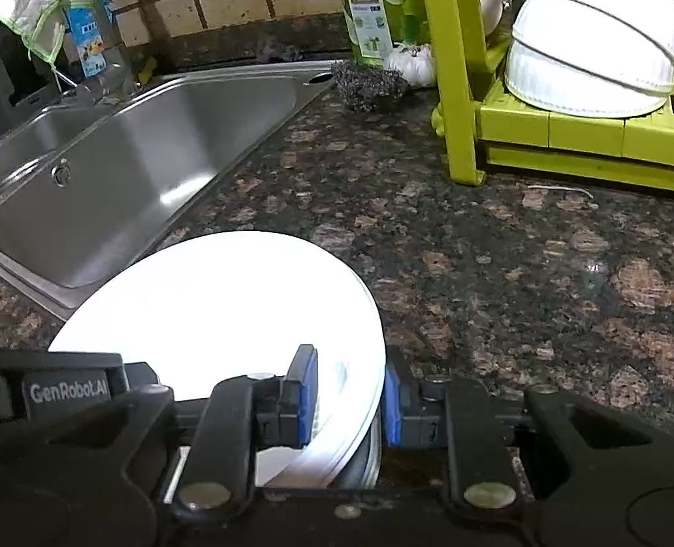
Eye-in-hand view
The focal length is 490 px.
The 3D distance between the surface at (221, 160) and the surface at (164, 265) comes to 63.0 cm.
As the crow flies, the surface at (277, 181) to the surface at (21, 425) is 33.1 cm.
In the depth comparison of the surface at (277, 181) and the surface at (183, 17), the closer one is the surface at (277, 181).
